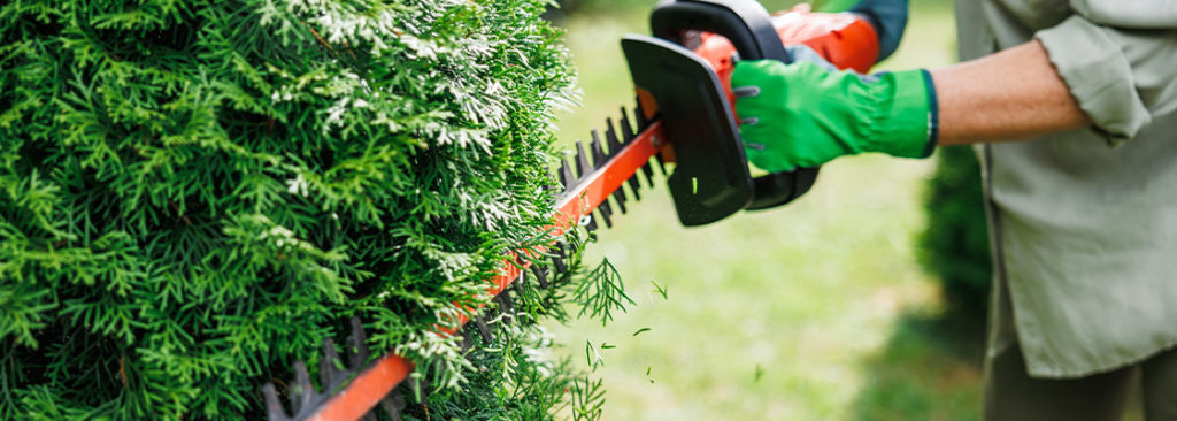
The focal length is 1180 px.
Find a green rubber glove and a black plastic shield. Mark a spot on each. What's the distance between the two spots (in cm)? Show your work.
Green rubber glove: pixel (831, 112), depth ~ 106.4 cm
Black plastic shield: pixel (692, 130), depth ~ 100.1 cm
Difference across the image ~ 13.3 cm
Depth difference = 106.4 - 100.1 = 6.3 cm
Straight-line distance = sqrt(difference across the image**2 + depth difference**2) = sqrt(13.3**2 + 6.3**2) = 14.7 cm
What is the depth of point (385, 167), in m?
0.698
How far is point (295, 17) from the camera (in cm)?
67.4
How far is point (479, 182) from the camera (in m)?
0.742
